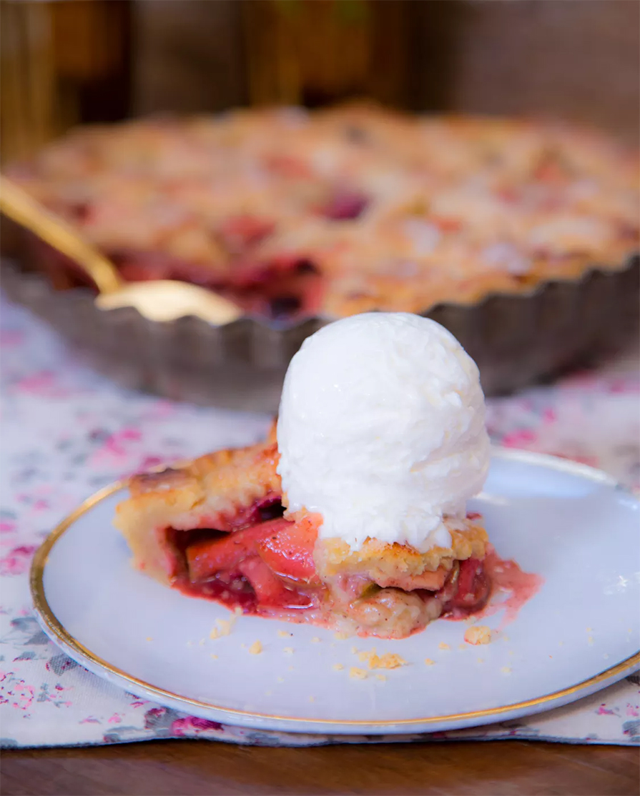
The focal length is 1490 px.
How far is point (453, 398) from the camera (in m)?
0.401
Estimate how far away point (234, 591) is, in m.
0.415
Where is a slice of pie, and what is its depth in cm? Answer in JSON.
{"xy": [287, 553], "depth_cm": 41.0}
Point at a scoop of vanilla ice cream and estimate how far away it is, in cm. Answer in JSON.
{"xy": [382, 430], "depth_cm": 39.8}
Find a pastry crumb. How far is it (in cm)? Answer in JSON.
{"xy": [381, 659], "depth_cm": 38.1}
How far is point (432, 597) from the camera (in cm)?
40.1
